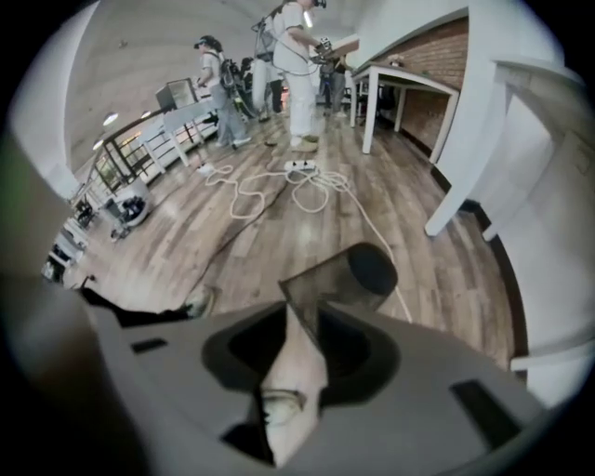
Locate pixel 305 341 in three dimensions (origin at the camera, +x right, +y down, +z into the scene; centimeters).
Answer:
(1.7, 34.2, 37.7)

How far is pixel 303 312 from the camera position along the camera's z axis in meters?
0.430

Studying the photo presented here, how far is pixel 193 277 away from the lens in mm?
540

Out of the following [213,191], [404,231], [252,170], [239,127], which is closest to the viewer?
[404,231]

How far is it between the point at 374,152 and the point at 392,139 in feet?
2.218

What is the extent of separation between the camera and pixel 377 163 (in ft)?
3.266

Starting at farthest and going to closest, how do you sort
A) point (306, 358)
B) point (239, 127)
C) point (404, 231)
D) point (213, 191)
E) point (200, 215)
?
point (239, 127)
point (213, 191)
point (200, 215)
point (404, 231)
point (306, 358)

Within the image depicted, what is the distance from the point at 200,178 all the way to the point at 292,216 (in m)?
1.176

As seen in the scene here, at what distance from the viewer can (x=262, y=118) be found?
9.338 feet

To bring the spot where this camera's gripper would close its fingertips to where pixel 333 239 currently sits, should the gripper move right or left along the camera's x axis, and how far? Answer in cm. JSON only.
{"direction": "right", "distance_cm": 15.2}

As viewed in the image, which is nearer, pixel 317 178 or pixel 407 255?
pixel 407 255

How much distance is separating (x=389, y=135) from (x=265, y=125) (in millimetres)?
2341

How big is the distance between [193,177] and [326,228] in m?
1.516

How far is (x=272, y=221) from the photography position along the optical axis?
698 millimetres

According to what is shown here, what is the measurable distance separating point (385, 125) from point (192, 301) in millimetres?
3339

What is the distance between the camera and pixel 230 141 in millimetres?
1788

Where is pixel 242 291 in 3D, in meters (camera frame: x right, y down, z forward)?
(-0.224, 0.223, 0.494)

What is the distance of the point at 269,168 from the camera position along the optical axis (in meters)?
1.072

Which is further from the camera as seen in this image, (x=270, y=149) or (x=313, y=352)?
(x=270, y=149)

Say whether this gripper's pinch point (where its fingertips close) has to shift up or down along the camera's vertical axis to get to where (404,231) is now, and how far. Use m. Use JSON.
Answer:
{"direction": "up", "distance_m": 0.062}

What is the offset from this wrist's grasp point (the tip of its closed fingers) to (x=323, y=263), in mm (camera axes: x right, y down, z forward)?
(99, 63, 422)

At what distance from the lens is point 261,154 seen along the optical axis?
4.274 ft

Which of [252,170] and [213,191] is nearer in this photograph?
[213,191]

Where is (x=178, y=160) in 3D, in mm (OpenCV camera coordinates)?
(-2211, -1341, 1893)

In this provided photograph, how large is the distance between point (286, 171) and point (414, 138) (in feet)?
5.731

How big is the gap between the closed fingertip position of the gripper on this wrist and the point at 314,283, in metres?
0.402

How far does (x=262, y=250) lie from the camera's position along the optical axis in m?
0.599
